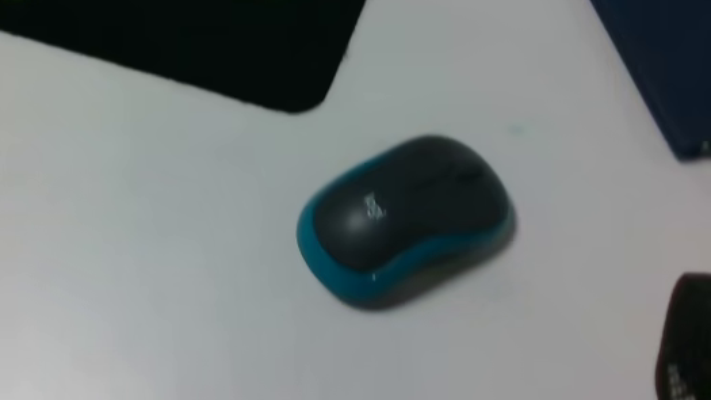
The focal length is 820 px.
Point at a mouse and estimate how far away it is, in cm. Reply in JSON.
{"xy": [423, 205], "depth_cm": 34.2}
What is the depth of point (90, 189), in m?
0.395
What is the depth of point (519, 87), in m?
0.412
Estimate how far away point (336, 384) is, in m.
0.342
